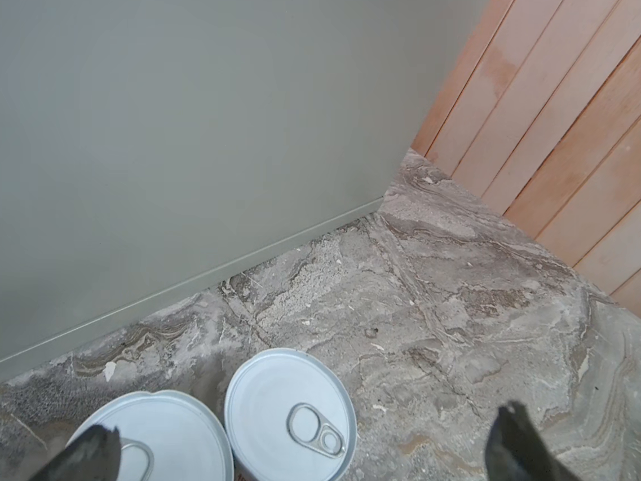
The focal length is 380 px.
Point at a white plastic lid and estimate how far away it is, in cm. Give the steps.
Location: (283, 392)
Edges: (245, 468), (333, 375)
Size in the image = sqrt((333 - 245)^2 + (468 - 375)^2) = 128 px
Real size: about 7.1 cm
Distance = focal length * real size / size in the image = 380 * 7.1 / 128 = 21.1 cm
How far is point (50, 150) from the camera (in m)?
0.166
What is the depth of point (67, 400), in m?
0.233
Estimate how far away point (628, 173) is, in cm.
58.2
